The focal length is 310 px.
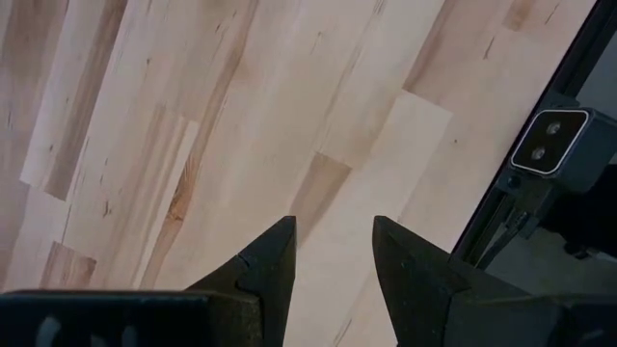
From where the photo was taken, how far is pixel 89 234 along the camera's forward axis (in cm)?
27.4

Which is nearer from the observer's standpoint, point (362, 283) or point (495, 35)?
point (495, 35)

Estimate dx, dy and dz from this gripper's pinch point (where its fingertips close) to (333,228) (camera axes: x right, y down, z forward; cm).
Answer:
(0.8, 2.4, 14.7)

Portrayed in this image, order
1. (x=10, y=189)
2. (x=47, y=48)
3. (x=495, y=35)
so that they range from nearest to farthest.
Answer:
(x=495, y=35)
(x=47, y=48)
(x=10, y=189)

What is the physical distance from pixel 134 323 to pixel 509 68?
271 millimetres

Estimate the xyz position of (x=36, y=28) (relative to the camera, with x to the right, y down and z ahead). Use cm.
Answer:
(-22.1, -11.9, 24.9)

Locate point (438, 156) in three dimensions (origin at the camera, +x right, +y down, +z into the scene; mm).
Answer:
(98, -15, 241)

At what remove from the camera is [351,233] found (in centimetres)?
25.6

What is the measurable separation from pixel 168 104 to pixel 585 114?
28.6cm

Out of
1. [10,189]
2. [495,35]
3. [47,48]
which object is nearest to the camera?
[495,35]

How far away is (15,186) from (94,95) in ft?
0.37

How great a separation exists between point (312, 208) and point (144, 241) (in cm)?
15.1

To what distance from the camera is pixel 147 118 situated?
25.3 cm

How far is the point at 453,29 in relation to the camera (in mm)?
226

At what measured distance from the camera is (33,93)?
10.13 inches

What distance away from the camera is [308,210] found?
0.838 ft

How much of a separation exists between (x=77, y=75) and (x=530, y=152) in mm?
349

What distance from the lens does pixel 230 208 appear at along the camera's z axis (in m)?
0.26

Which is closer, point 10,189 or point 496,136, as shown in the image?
point 496,136

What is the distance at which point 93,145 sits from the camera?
26.1 centimetres

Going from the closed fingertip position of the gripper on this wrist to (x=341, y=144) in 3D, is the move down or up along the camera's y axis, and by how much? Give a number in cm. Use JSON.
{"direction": "up", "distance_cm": 4.4}

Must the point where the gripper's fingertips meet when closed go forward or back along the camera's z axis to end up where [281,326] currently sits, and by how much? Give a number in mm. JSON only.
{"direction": "back", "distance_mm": 31}

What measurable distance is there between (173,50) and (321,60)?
117 millimetres

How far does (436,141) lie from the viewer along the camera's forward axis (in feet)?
0.78

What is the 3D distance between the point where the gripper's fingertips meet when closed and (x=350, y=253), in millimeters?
157

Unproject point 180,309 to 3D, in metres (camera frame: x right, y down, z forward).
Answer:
(-0.015, 0.015, 0.035)

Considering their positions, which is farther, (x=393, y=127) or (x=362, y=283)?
(x=362, y=283)
